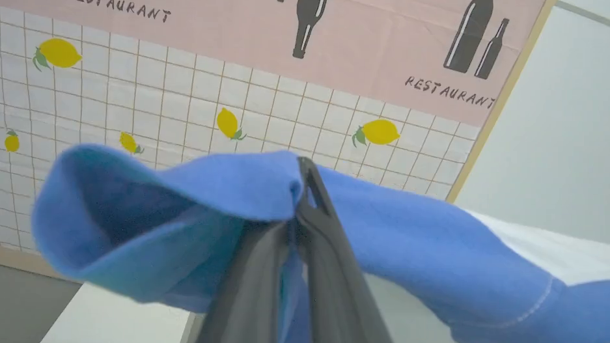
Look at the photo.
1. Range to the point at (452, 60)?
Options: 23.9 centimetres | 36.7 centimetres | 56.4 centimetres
56.4 centimetres
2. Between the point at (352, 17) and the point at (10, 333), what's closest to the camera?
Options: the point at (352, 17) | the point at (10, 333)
the point at (352, 17)
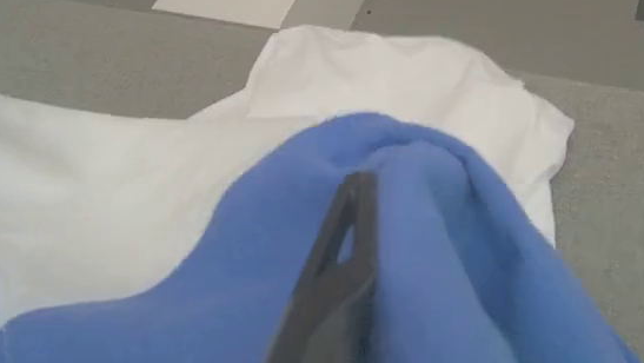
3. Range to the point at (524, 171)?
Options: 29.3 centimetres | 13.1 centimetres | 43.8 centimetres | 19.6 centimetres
29.3 centimetres
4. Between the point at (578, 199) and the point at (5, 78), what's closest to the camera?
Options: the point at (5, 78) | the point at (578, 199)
the point at (578, 199)
